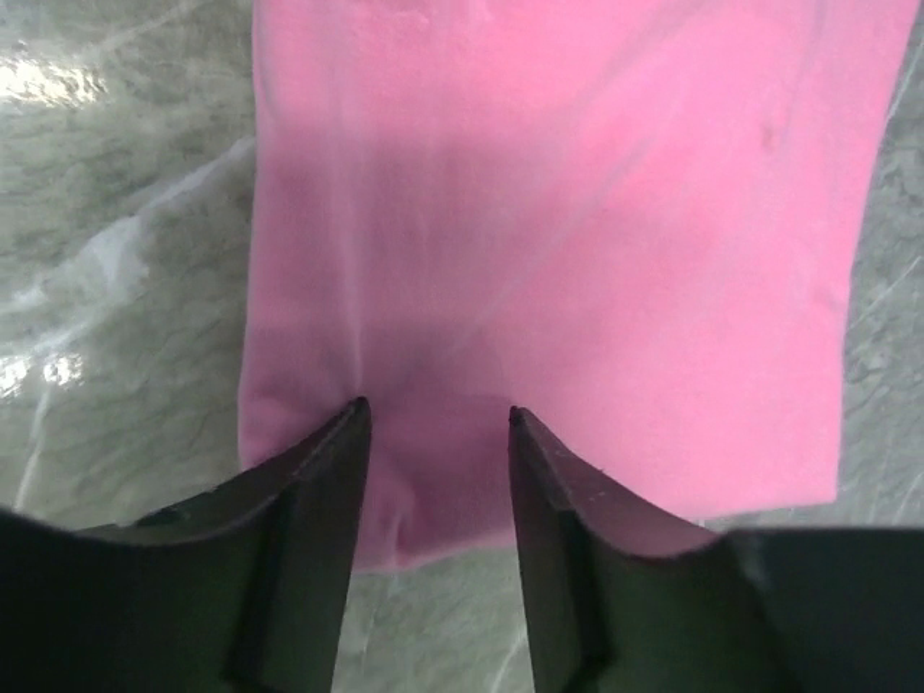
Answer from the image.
Operator: Are my fingertips within 20 cm of the pink t-shirt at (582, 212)? Answer in JSON.
Robot: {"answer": true}
